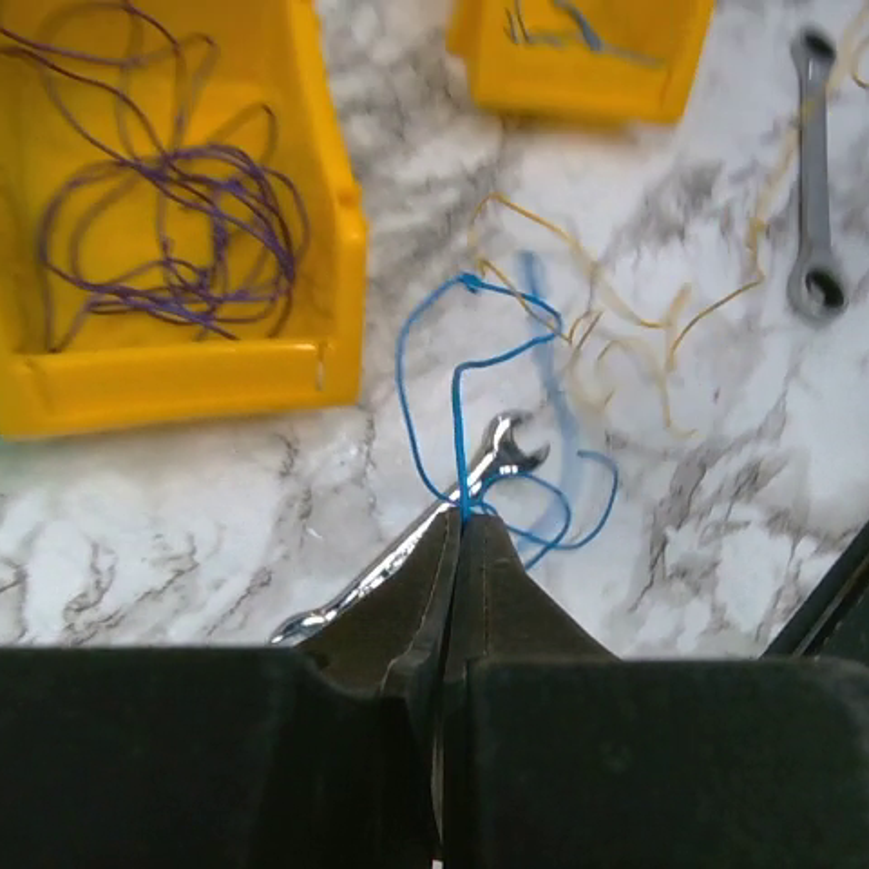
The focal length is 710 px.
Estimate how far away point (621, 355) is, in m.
0.36
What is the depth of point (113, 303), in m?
0.27
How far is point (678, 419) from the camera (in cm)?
36.0
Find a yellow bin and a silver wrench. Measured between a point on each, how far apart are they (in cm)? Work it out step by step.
Yellow bin: at (607, 62), depth ≈ 35.4 cm
Silver wrench: at (498, 460), depth ≈ 31.5 cm
Difference across the image ≈ 20.7 cm
Depth difference = 35.4 - 31.5 = 3.9 cm
Straight-line distance = √(difference across the image² + depth difference²) = √(20.7² + 3.9²) = 21.1 cm
